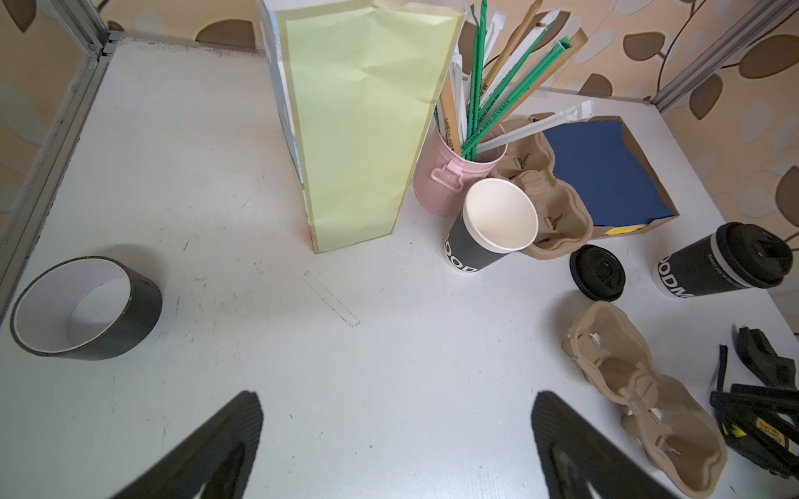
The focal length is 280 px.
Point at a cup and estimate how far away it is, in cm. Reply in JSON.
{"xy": [495, 227], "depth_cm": 31.0}
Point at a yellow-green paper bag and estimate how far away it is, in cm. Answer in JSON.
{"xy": [359, 56], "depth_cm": 16.2}
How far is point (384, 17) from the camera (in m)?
0.152
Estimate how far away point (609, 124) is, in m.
0.526
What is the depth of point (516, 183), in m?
0.413
